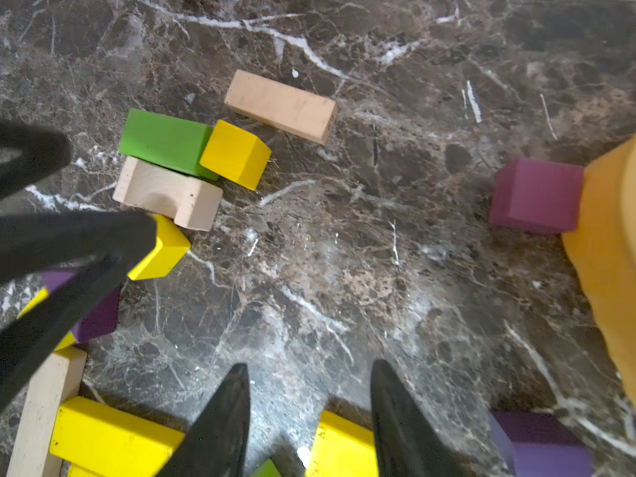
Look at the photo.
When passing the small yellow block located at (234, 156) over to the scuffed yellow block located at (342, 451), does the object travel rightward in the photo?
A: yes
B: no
A
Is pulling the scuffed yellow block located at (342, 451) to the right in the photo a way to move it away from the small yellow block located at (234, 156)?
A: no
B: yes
B
